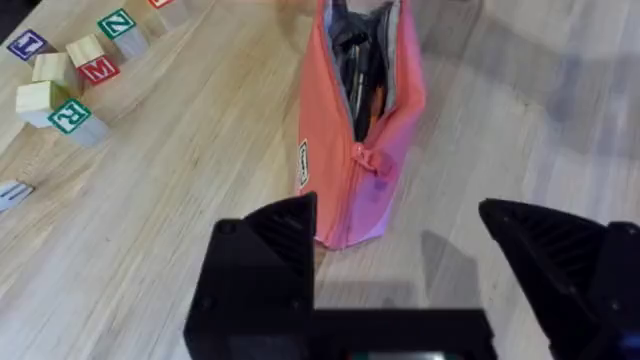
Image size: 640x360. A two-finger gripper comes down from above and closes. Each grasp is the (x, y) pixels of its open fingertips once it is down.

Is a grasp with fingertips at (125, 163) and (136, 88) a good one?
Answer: No

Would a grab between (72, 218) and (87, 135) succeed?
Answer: No

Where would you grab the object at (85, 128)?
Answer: [[51, 153], [117, 103]]

